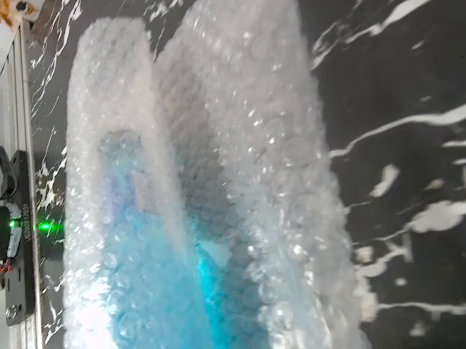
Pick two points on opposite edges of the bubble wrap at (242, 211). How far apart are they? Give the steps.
Actual size ≈ 13.2 cm
Opposite edges: (66, 215), (344, 209)
Apparent size = √((344 - 66)² + (215 - 209)²) = 278 px
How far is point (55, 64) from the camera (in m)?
0.36
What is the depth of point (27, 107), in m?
0.41
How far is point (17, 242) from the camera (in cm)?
35.7
